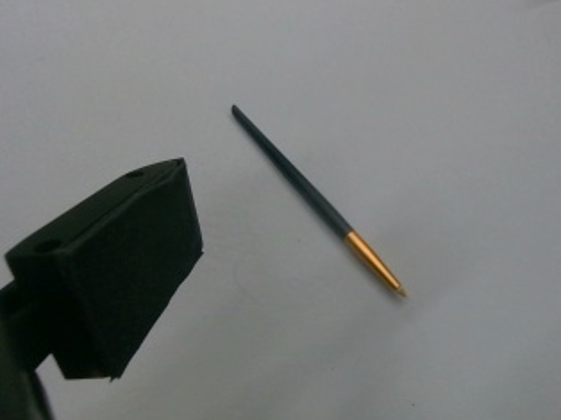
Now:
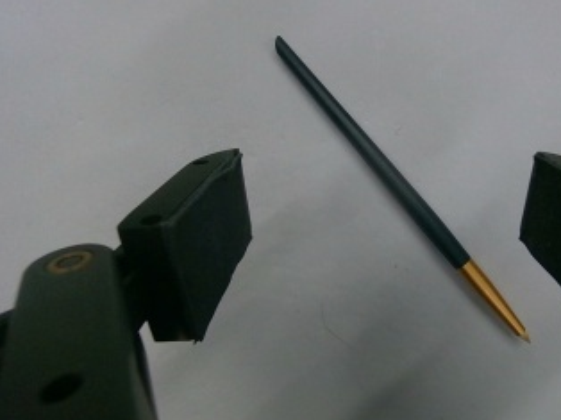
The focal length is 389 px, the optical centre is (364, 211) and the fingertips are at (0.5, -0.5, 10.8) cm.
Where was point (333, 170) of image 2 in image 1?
[261, 182]
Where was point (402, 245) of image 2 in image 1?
[305, 226]
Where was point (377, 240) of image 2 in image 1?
[286, 222]
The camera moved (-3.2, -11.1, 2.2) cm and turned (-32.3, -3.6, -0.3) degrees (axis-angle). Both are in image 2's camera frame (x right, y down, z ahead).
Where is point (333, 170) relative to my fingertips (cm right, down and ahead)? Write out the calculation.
Same point in image 1: (261, 182)
Lens distortion: small
Without the rotation = (261, 182) rotated by (32.3, 3.6, 0.3) degrees = (267, -75)
Disparity in y = -75 - 170 = -245 px
Pixels from centre = -75 - 211 = -286 px
Depth = (focal length * move down - pixels from centre * move ahead) / disparity = (389 * (-11.1) - (-286) * 2.2) / (-245) = (-4317.9 - (-629.2)) / (-245) = -3688.7 / (-245) = 15.1 cm
Right of the camera = (x - centre x) * depth / focal length = (333 - 364) * 15.1 / 389 = -1.2 cm
Down from the camera = (y - centre y) * depth / focal length = (170 - 211) * 15.1 / 389 = -1.6 cm
From the fingertips = (right, down, depth) - fingertips = (-1.2, -1.6, 15.1) - (0.5, -0.5, 10.8) = (-1.7, -1.1, 4.3) cm
Between the fingers? no
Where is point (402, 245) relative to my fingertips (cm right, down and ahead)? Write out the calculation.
Same point in image 1: (305, 226)
Lens distortion: small
Without the rotation = (305, 226) rotated by (32.3, 3.6, 0.3) degrees = (324, -14)
Disparity in y = -14 - 245 = -259 px
Pixels from centre = -14 - 211 = -225 px
Depth = (focal length * move down - pixels from centre * move ahead) / disparity = (389 * (-11.1) - (-225) * 2.2) / (-259) = (-4317.9 - (-495)) / (-259) = -3822.9 / (-259) = 14.8 cm
Right of the camera = (x - centre x) * depth / focal length = (402 - 364) * 14.8 / 389 = 1.4 cm
Down from the camera = (y - centre y) * depth / focal length = (245 - 211) * 14.8 / 389 = 1.3 cm
From the fingertips = (right, down, depth) - fingertips = (1.4, 1.3, 14.8) - (0.5, -0.5, 10.8) = (0.9, 1.8, 4.0) cm
Between the fingers? no
